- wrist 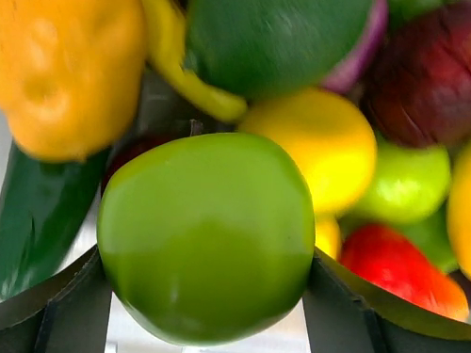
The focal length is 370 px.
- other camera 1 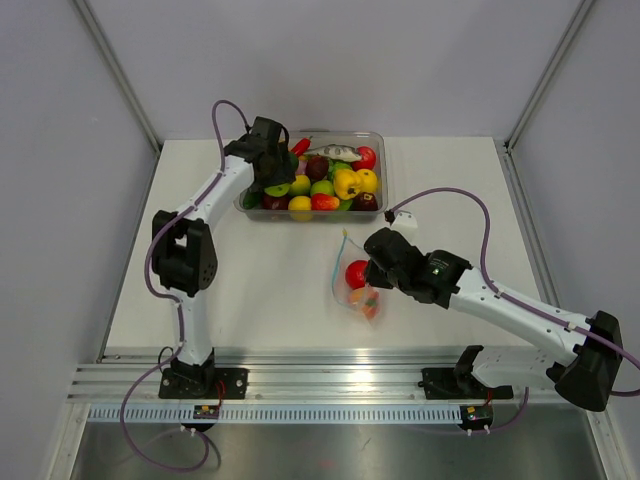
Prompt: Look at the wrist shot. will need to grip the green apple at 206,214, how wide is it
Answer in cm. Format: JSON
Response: {"estimate_cm": 7.0}

